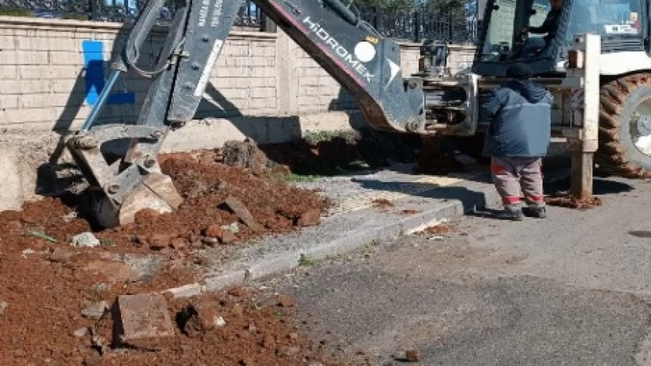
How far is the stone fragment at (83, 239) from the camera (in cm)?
592.2
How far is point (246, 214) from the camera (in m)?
6.488
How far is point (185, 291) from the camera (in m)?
4.879
